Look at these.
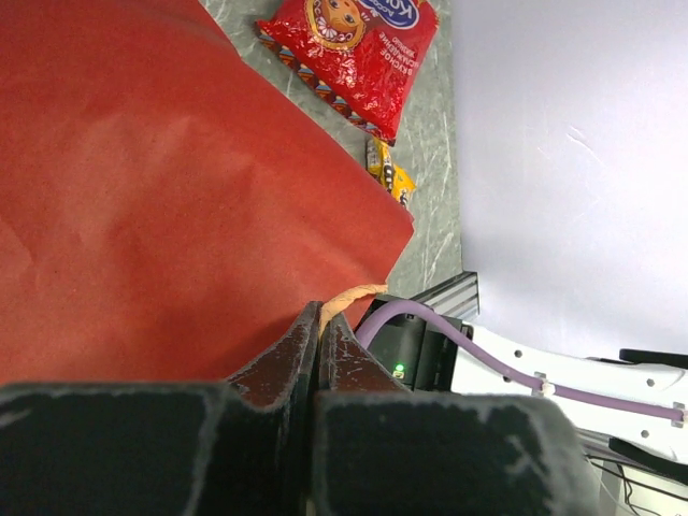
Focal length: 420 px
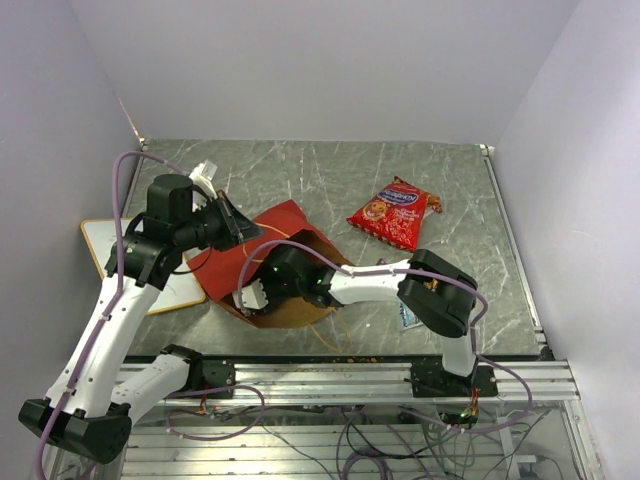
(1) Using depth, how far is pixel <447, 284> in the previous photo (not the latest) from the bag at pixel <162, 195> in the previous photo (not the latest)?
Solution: 0.699 m
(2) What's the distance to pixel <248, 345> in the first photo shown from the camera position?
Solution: 0.166 m
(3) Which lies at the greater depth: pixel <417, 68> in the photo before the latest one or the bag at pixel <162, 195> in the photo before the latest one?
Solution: Pixel <417, 68> in the photo before the latest one
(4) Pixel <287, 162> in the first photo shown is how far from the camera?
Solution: 0.187 m
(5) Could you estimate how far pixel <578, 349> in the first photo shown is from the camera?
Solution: 0.790 m
